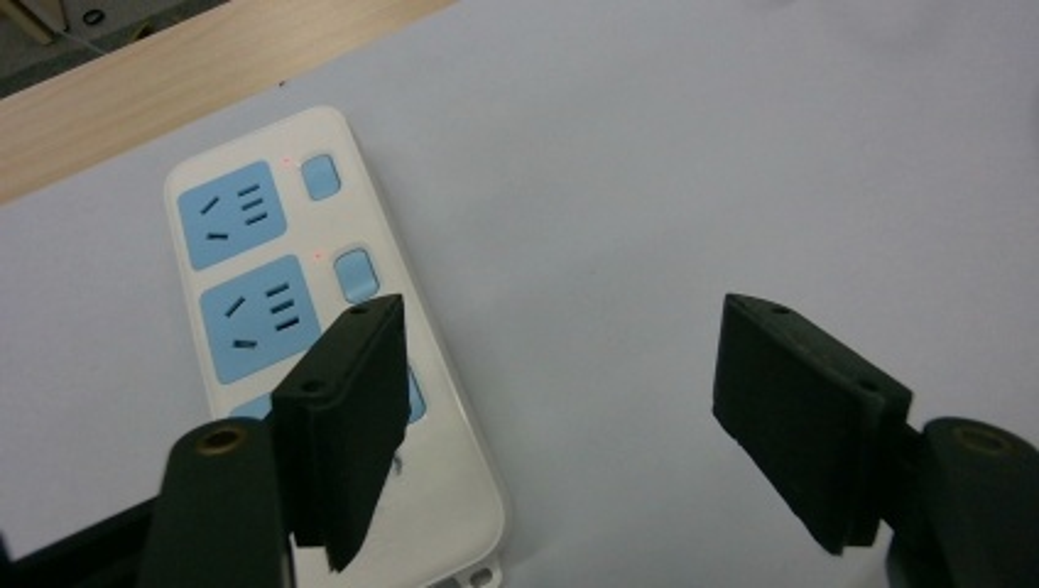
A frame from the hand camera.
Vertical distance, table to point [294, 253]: 3 cm.
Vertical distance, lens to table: 18 cm.
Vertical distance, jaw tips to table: 7 cm.
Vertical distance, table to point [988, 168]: 0 cm.
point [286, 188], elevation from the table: 3 cm.
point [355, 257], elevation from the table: 3 cm.
